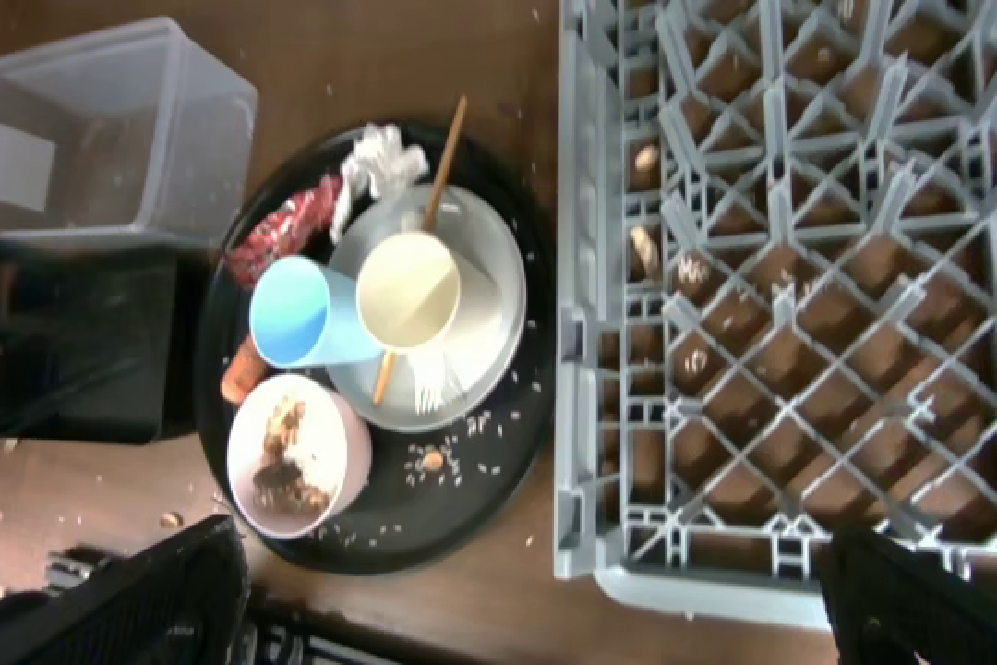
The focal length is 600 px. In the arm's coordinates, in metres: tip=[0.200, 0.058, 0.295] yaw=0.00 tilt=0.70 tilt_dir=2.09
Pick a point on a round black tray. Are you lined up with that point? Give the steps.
Round black tray: pixel (407, 523)
Going straight down, the gripper lands at: (717, 464)
Gap right in the image ≈ -0.229 m
Gap up in the image ≈ -0.050 m
Image right, in the arm's axes = (cos(yaw), sin(yaw)) = (cos(0.00), sin(0.00)) = (1.000, 0.000)
Image up, in the arm's axes = (-sin(yaw), cos(yaw)) = (0.000, 1.000)
Move = gap right × image right + gap up × image up = -0.229 × (1.000, 0.000) + (-0.050) × (0.000, 1.000) = (-0.229, -0.050) m
Target = tip + move = (0.200, 0.058) + (-0.229, -0.050) = (-0.029, 0.008) m
Length of the move = √((-0.229)² + (-0.050)²) = 0.234 m
Lined up (within 0.02 m)? 0.234 ≥ 0.02, so no
